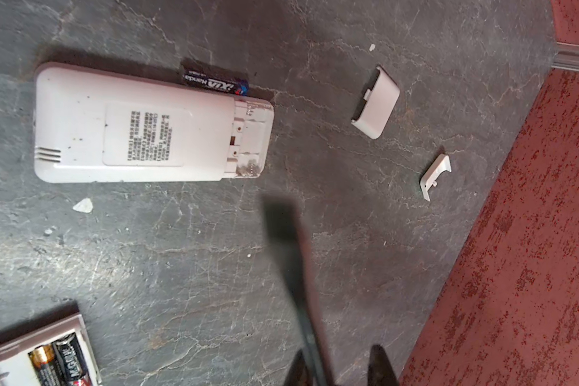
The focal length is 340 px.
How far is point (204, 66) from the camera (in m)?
0.211
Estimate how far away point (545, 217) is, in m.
0.637
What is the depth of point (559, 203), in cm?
63.2
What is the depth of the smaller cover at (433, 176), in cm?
46.6
